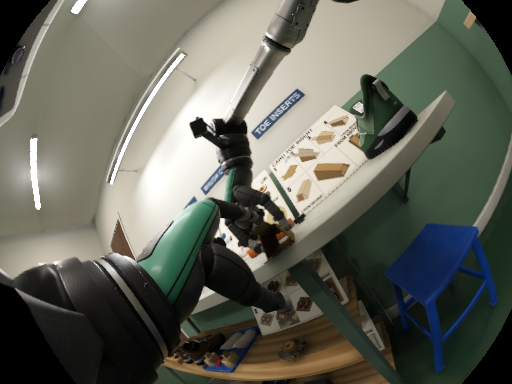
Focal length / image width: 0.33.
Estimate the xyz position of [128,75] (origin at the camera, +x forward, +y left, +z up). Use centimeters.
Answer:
(106.9, 128.2, 117.1)

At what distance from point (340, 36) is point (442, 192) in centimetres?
100.9

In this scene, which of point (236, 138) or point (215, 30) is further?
point (215, 30)

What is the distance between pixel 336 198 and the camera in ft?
1.06

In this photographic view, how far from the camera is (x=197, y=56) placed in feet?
3.30

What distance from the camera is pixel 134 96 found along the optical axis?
4.327 feet

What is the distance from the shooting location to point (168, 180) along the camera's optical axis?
110.8 cm

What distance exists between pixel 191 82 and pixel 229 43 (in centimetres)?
41.1

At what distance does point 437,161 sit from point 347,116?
0.54 m

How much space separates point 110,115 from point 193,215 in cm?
213.3

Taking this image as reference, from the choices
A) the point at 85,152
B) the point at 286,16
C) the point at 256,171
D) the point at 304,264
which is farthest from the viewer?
the point at 85,152

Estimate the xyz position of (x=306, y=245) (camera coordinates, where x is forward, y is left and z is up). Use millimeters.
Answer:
(227, -72, -76)

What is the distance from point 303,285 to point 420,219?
0.74m

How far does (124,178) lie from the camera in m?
1.44

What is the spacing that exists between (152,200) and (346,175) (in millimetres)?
1346

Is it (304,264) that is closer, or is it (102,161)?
(304,264)

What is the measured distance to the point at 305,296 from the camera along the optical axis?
548mm

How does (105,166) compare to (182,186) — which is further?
(105,166)

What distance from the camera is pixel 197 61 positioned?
1.00 meters

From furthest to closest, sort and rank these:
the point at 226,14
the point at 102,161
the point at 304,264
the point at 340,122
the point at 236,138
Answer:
the point at 102,161
the point at 226,14
the point at 340,122
the point at 236,138
the point at 304,264

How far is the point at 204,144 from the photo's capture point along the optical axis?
0.97m

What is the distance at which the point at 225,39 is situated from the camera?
35.43 inches

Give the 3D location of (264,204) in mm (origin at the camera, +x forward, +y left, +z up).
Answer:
(269, -14, -20)
